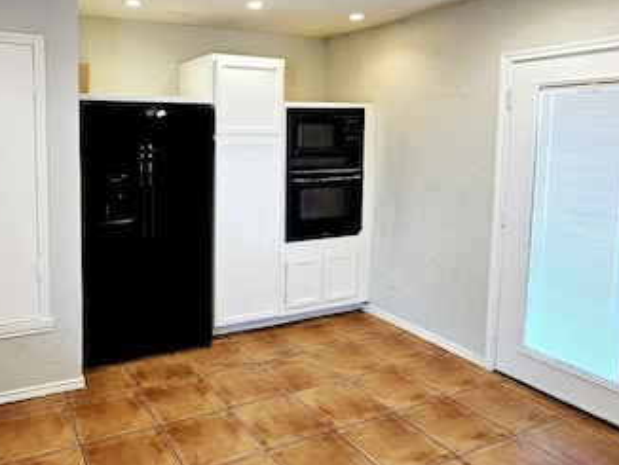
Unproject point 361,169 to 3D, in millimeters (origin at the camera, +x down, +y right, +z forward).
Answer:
(-561, 398, 4402)

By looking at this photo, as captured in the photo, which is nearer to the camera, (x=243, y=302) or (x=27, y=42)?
(x=27, y=42)

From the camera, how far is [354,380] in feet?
11.4

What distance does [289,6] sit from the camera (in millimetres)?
3545

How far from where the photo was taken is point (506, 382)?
365 centimetres

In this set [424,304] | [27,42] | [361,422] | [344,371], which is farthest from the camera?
[424,304]

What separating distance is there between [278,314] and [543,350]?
71.4 inches

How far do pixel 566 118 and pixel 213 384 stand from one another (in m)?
2.64

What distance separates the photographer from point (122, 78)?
3.83m

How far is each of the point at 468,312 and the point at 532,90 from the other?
5.15 ft

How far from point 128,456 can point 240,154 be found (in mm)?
2158

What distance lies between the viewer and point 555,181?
3283mm

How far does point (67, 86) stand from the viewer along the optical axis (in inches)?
104

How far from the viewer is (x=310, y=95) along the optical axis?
16.3 ft

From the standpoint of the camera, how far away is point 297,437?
278cm

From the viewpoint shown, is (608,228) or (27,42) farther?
(608,228)

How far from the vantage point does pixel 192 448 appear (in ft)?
8.46

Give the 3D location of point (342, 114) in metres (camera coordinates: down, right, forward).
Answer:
(-1.00, 0.24, 4.19)

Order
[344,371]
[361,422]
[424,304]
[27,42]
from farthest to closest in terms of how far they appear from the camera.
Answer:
[424,304]
[344,371]
[361,422]
[27,42]

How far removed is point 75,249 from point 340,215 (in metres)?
2.27

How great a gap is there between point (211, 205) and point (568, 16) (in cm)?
246

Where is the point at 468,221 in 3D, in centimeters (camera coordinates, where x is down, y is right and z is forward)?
(-11, 106, 382)
